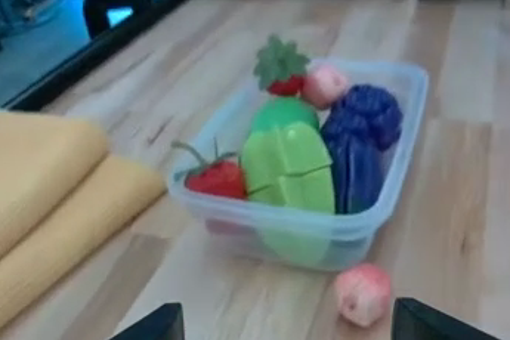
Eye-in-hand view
end effector tip to the strawberry located at <281, 62> distance - 25 cm
end effector tip to the small pink fruit located at <362, 284> distance - 13 cm
end effector tip to the tupperware distance - 13 cm
end effector tip to the eggplant distance - 19 cm
